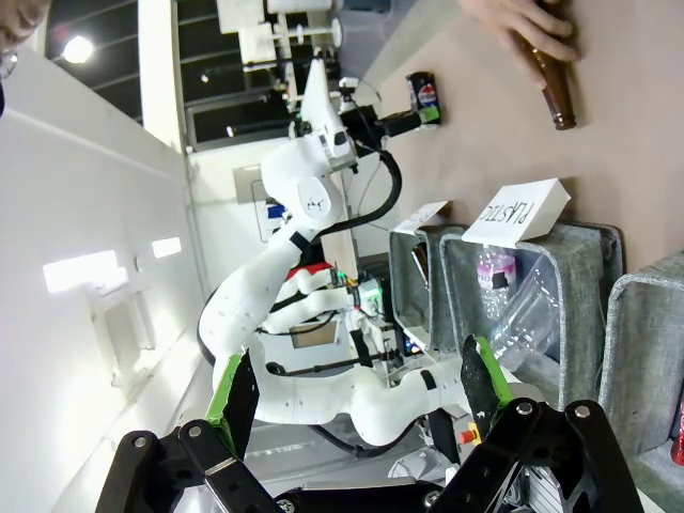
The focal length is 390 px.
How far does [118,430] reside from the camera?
6.907 ft

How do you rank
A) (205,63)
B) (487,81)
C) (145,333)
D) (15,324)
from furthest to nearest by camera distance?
(205,63) > (145,333) > (15,324) > (487,81)

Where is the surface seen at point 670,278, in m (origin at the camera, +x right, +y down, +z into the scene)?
(0.221, 0.010, 0.195)

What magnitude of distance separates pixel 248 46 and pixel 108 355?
4164mm

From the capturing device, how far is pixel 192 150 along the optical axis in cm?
567.7

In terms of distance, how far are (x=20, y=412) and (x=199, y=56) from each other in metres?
5.946

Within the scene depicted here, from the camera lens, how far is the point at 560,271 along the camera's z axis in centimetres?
31.8

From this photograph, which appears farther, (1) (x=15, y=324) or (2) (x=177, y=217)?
(2) (x=177, y=217)

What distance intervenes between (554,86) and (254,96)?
6115mm

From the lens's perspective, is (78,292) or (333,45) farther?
(333,45)

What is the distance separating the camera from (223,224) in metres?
5.743

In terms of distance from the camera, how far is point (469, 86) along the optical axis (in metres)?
0.565

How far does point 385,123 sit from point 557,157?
0.345 meters

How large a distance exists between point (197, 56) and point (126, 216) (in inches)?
149.66

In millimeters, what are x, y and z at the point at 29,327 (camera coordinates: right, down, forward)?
(-1650, 335, 1553)

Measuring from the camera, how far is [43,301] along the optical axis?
67.88 inches

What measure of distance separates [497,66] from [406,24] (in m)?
2.627

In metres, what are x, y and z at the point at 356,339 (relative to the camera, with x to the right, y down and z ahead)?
(0.076, 0.413, 2.104)

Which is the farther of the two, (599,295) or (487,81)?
(487,81)

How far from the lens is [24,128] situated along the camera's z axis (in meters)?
1.647

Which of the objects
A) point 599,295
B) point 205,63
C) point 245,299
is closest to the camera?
point 599,295

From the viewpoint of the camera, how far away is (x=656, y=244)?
287 mm

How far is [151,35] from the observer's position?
4988 millimetres
